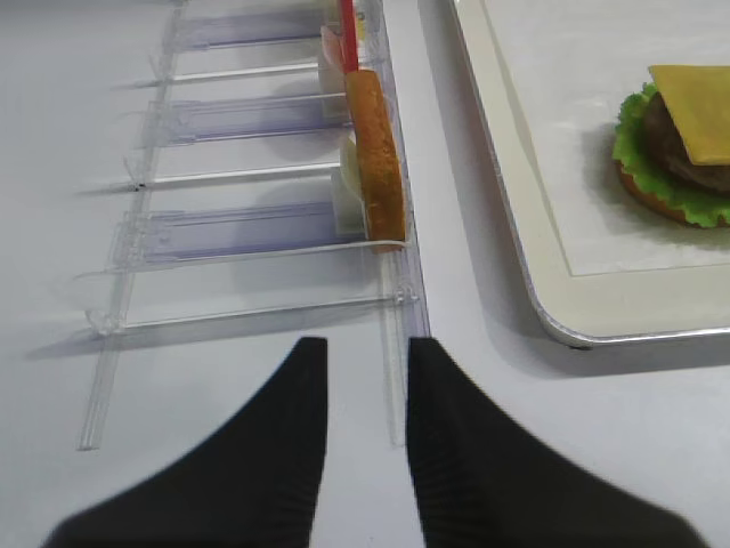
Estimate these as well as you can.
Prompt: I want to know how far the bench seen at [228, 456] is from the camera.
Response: approx. 72 millimeters

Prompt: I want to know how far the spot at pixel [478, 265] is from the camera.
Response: approx. 332 millimeters

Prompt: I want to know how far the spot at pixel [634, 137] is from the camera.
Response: approx. 347 millimeters

